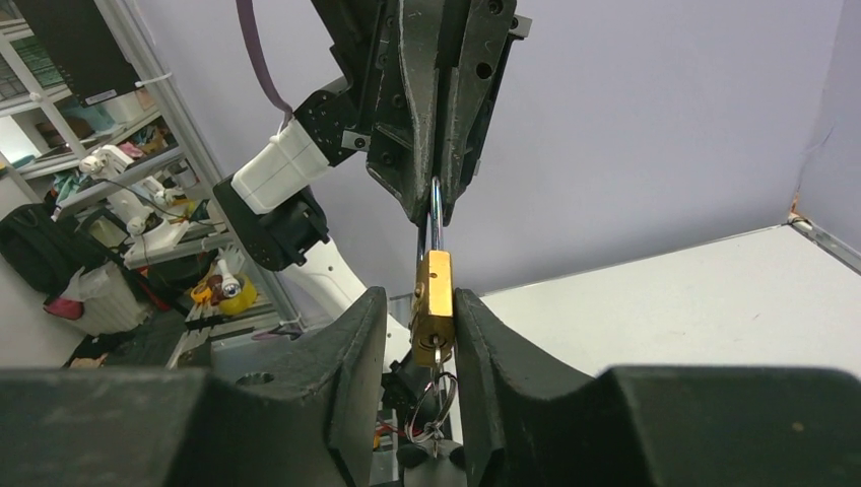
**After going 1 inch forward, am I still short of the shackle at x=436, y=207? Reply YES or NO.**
YES

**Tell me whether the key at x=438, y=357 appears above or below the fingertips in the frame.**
below

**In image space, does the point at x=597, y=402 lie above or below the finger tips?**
below

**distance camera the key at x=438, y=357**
5.3 inches

